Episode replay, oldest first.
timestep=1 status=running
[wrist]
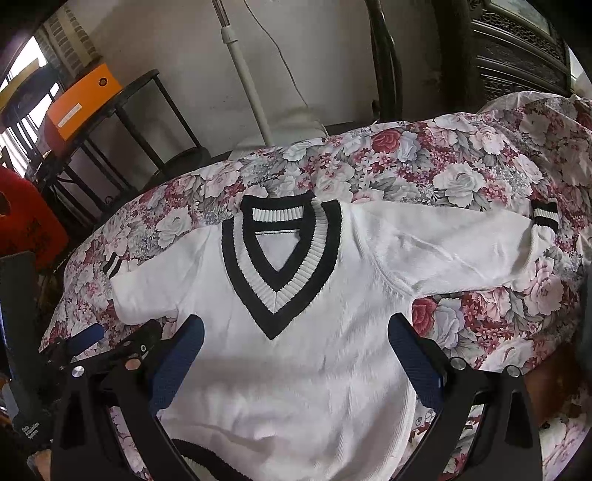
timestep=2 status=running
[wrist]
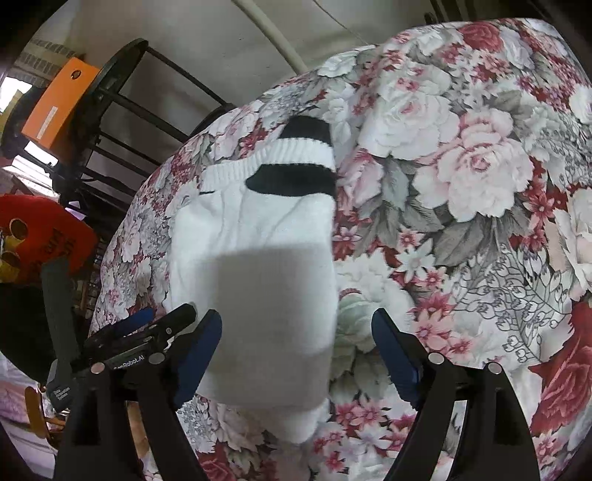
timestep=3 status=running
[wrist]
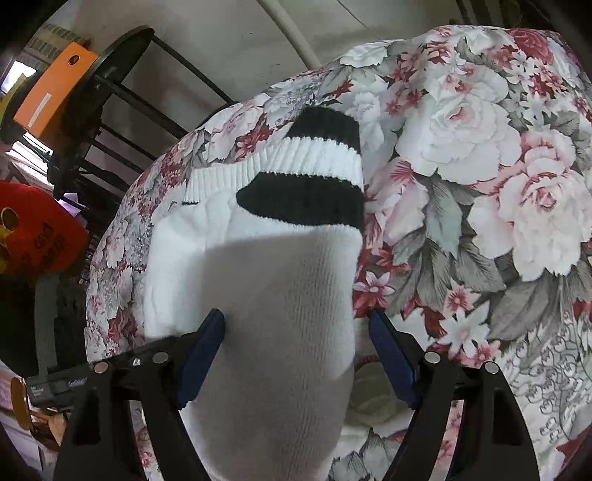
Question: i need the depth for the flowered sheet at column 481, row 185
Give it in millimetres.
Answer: 91 mm

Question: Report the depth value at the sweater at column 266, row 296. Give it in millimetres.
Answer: 111 mm

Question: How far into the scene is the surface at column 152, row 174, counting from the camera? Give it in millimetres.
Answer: 326 mm

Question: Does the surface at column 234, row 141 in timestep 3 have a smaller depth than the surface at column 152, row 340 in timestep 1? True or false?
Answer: false

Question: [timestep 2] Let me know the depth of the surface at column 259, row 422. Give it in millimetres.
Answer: 167 mm

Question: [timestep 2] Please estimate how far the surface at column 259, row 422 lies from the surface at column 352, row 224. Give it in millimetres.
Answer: 196 mm

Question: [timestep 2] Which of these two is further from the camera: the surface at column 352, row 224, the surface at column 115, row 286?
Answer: the surface at column 115, row 286

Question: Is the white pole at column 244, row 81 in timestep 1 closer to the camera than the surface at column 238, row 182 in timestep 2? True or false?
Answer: false

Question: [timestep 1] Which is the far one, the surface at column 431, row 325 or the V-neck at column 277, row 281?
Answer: the V-neck at column 277, row 281

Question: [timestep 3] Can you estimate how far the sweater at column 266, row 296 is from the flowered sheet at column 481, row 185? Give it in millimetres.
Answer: 131 mm

